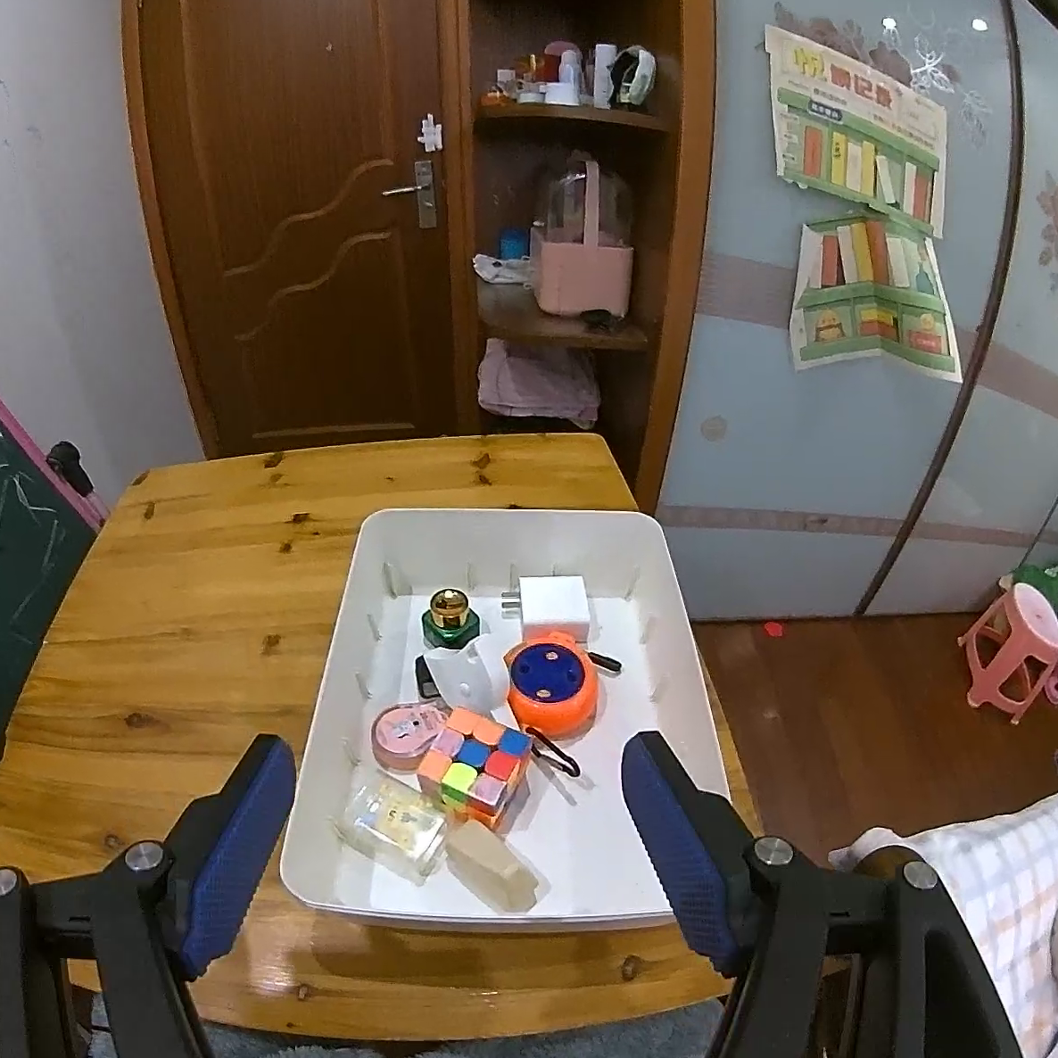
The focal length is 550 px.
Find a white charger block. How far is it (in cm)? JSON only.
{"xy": [554, 604], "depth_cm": 44.1}
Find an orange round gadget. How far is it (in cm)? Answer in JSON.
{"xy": [551, 681], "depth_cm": 38.6}
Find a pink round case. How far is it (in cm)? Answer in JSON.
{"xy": [407, 732], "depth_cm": 38.0}
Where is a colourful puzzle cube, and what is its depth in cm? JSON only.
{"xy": [475, 764], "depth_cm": 32.2}
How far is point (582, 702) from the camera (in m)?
0.37
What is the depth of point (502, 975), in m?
0.28
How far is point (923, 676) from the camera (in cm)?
113.1
